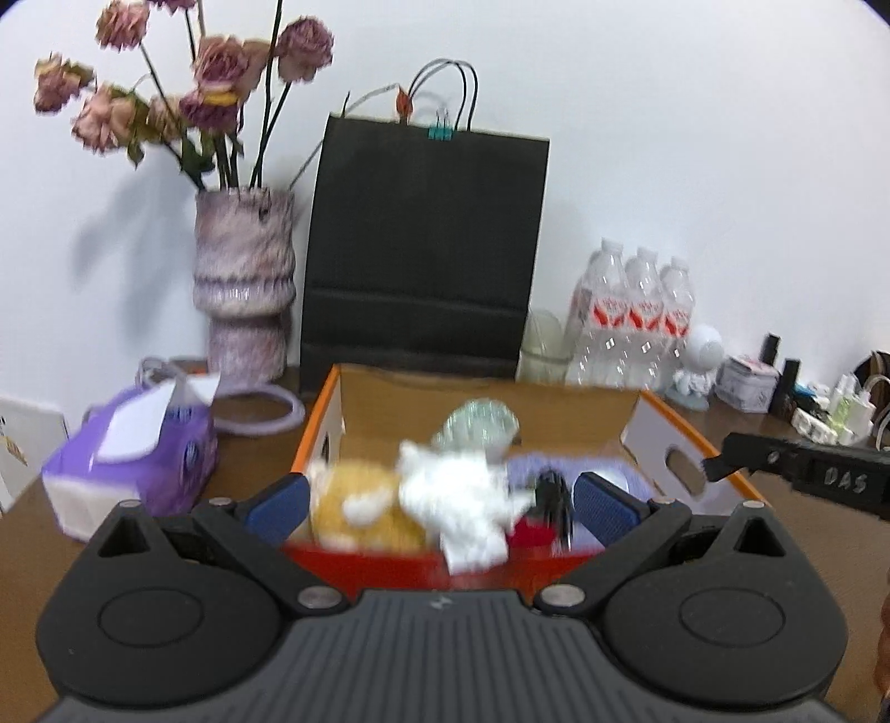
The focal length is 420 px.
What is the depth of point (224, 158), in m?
0.354
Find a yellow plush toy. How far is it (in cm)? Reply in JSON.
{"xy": [356, 513], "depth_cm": 21.0}
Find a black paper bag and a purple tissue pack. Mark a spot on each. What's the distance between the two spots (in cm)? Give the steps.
Black paper bag: pixel (424, 229), depth ≈ 42.5 cm
Purple tissue pack: pixel (149, 445), depth ≈ 19.0 cm
Gap across the image ≈ 24.3 cm
Depth gap = 42.5 - 19.0 = 23.5 cm
Straight-line distance = √(gap across the image² + depth gap²) = √(24.3² + 23.5²) = 33.8 cm
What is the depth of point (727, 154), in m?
0.498
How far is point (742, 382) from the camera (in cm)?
58.4
